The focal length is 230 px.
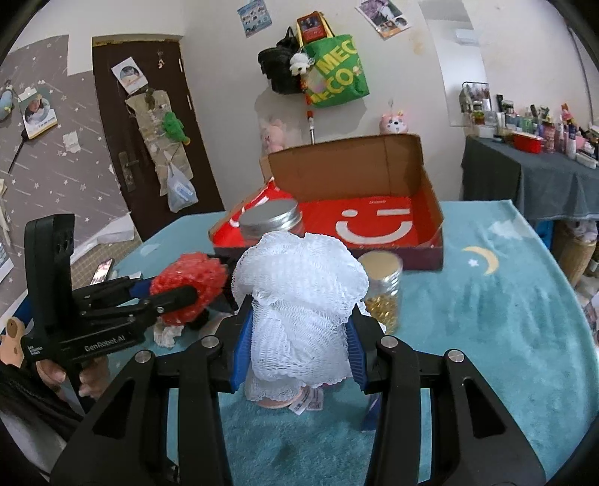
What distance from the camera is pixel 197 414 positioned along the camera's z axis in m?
0.04

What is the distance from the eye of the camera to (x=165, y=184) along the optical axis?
1341mm

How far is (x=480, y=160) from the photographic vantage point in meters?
0.79

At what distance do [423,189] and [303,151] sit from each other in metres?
0.28

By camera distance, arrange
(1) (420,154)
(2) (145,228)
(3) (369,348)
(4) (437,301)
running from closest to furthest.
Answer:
(3) (369,348), (4) (437,301), (1) (420,154), (2) (145,228)

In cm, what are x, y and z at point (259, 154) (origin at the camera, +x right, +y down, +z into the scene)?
(-27.1, -59.9, 155.5)

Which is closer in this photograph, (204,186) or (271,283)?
(271,283)

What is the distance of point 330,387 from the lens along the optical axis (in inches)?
6.63

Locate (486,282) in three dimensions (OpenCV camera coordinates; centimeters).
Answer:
(23.1, 5.4, 20.8)

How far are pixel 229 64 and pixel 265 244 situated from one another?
1723 mm

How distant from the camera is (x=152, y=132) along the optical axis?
3.946 feet

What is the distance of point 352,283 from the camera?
0.362ft

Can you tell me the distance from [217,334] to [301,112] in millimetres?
1442

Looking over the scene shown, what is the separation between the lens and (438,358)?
0.217 feet

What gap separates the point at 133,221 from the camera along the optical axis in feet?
3.81

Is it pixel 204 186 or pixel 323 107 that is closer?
pixel 323 107

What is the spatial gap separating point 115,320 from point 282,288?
0.12 m

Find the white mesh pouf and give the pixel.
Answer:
(300, 295)
